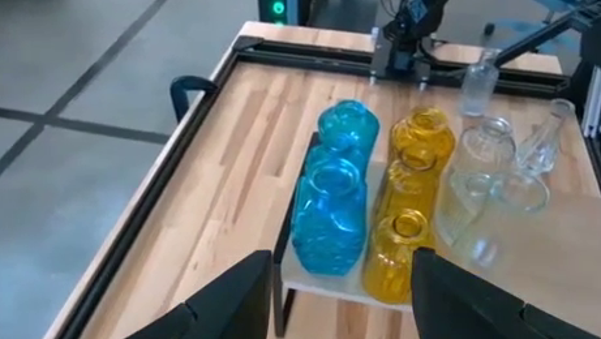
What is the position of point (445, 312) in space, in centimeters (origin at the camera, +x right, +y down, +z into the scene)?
(2.9, 2.9, 8.3)

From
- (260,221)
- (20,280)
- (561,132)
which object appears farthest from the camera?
(20,280)

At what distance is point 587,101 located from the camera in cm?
81.2

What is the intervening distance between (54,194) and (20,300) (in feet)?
1.699

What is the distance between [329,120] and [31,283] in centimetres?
155.6

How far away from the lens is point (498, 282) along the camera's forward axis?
1.394 feet

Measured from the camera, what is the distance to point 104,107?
7.581ft

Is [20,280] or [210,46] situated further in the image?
[210,46]

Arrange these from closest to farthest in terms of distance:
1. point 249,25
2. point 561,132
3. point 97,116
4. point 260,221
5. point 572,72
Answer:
point 260,221, point 561,132, point 572,72, point 249,25, point 97,116

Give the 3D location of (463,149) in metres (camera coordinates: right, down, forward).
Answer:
(0.176, -0.021, 0.454)

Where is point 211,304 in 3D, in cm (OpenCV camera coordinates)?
(-1.5, 2.3, 7.1)

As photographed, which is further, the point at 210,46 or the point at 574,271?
the point at 210,46

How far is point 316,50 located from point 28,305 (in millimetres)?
1348

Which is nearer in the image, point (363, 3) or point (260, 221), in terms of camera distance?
point (260, 221)

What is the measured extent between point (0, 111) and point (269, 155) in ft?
7.113

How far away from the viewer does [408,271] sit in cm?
38.2

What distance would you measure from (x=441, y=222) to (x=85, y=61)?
271.3cm

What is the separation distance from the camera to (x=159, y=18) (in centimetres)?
302.2

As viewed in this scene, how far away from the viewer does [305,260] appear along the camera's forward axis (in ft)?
1.302

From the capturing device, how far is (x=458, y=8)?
2.957 metres

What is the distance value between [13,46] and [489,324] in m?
3.354

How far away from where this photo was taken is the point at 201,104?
86.1 centimetres

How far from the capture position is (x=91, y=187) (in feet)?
6.200
